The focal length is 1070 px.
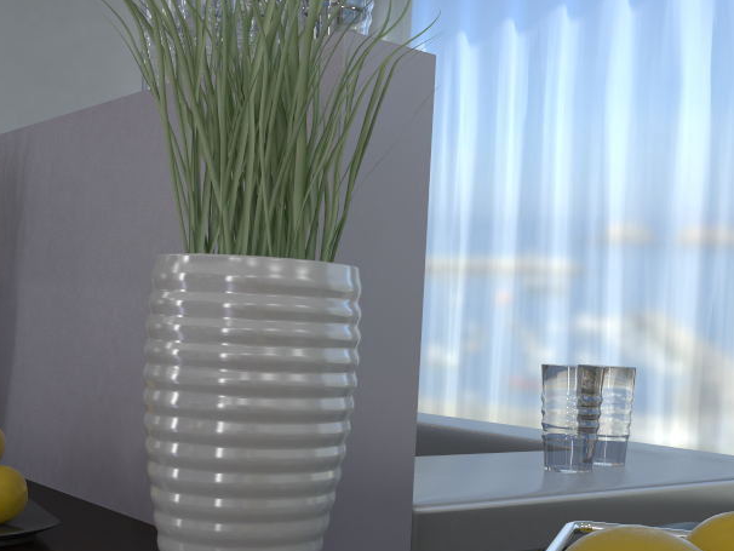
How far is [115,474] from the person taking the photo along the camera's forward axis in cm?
115

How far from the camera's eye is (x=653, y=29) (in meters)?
4.28

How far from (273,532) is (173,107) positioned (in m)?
0.55

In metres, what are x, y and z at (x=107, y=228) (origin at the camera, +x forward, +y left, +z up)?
(1.21, 0.29, 0.05)

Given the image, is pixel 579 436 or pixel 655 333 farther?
pixel 655 333

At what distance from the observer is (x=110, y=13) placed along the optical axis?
5.33 m

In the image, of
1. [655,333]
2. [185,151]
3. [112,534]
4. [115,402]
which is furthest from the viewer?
[655,333]

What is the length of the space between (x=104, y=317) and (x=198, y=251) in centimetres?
50

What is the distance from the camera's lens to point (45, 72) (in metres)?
5.13

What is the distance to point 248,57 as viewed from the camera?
72 cm

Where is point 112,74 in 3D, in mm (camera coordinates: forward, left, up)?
(5330, 1238, 979)

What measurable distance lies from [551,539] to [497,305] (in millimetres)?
3921

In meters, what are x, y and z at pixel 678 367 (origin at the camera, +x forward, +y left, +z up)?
(4.08, -1.20, -0.36)

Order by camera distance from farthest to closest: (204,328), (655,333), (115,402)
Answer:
1. (655,333)
2. (115,402)
3. (204,328)

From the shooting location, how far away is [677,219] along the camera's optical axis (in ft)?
13.7

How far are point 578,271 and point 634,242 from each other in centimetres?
32

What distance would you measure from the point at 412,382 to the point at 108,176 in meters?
0.49

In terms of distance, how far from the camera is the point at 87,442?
121 cm

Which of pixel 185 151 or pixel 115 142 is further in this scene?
pixel 115 142

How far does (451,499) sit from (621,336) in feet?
11.2

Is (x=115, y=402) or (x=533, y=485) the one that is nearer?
(x=533, y=485)

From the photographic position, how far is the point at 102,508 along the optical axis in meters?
1.16

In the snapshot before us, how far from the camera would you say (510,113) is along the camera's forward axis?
16.2 feet
